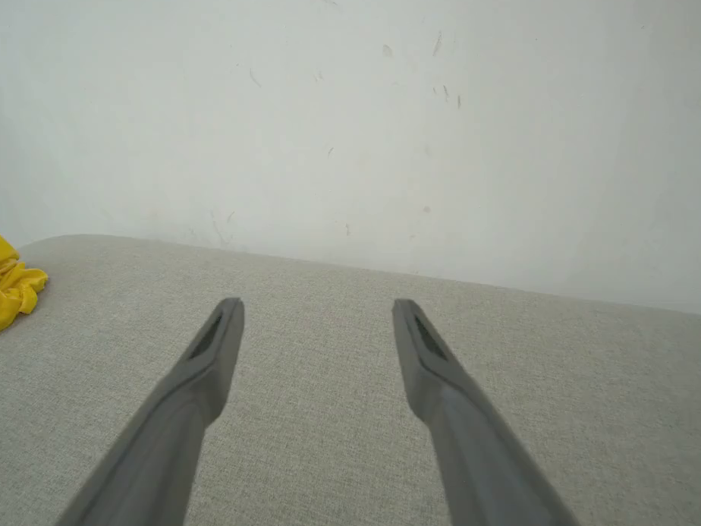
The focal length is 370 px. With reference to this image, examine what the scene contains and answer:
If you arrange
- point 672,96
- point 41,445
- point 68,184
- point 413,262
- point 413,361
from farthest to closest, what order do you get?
1. point 68,184
2. point 413,262
3. point 672,96
4. point 41,445
5. point 413,361

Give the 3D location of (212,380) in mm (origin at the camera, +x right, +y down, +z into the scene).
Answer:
(-30, 26, 80)

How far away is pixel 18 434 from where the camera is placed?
240mm

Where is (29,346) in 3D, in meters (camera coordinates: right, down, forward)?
(-0.291, 0.076, 0.315)

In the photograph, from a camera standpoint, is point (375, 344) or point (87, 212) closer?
point (375, 344)

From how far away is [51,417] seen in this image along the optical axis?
0.252m

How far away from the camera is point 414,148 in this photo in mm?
531

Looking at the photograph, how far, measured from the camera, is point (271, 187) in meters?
0.622

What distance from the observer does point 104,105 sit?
0.636 m

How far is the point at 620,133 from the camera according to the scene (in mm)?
461

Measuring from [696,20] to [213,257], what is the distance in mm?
607

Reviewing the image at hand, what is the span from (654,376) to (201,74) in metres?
0.660

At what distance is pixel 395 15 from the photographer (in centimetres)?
46.2

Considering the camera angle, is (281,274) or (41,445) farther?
(281,274)

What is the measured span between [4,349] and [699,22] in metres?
0.758

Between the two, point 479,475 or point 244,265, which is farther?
point 244,265

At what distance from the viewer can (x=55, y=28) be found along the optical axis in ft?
1.935

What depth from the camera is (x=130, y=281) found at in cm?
42.7

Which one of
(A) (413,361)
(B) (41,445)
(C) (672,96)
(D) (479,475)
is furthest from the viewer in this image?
(C) (672,96)

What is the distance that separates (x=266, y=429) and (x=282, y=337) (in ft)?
0.318

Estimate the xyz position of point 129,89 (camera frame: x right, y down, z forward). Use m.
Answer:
(-0.378, -0.296, 0.607)

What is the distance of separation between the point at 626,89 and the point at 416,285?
32.4 cm

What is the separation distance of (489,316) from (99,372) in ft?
1.170
